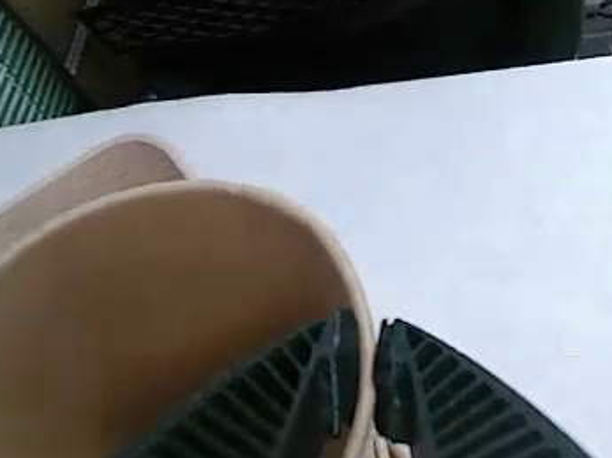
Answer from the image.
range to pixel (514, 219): 36.7 cm
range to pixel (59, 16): 122.2 cm
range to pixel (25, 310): 17.4 cm
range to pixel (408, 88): 42.6 cm
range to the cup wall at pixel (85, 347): 18.7 cm
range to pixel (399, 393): 12.2 cm
